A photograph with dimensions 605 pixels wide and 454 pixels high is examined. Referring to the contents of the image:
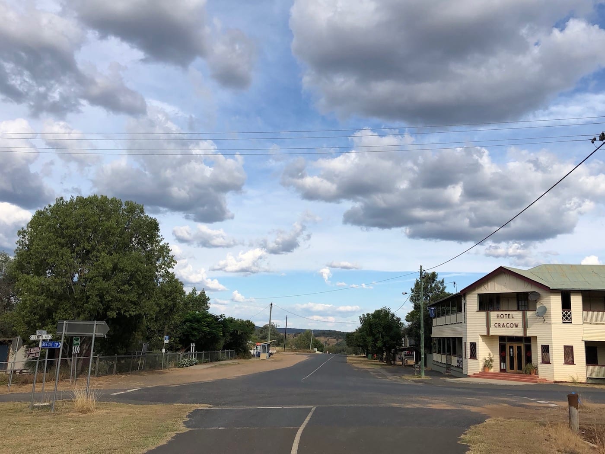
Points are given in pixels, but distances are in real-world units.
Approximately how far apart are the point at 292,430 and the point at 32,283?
17797mm

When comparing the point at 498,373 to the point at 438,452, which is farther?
the point at 498,373

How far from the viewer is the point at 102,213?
27375 millimetres

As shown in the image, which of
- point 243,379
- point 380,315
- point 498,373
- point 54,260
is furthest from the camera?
point 380,315

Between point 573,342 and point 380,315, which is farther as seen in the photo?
point 380,315

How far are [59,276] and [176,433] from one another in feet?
54.6

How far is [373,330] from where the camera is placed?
63.2 m

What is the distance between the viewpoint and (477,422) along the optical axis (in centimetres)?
1325

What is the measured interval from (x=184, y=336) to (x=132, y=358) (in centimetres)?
1520

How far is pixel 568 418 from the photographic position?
13.8 m

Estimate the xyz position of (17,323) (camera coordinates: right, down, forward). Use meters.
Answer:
(-14.24, 4.81, 23.98)

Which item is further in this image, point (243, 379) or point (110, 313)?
point (243, 379)

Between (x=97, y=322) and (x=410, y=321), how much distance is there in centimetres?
5626

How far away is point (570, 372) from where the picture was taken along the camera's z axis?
32000 millimetres

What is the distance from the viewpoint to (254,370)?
40.1 meters

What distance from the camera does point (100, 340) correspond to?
29297 millimetres

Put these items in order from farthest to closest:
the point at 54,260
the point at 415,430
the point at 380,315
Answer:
1. the point at 380,315
2. the point at 54,260
3. the point at 415,430

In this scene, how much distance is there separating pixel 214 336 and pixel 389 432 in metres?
38.8

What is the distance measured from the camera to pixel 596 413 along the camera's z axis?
15047mm

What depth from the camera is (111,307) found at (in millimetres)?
25188

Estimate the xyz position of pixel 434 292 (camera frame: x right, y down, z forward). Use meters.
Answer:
(18.81, 9.30, 68.06)

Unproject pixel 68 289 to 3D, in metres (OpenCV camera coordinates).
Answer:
(-12.17, 3.24, 24.88)

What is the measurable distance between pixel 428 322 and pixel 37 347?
48.6 m
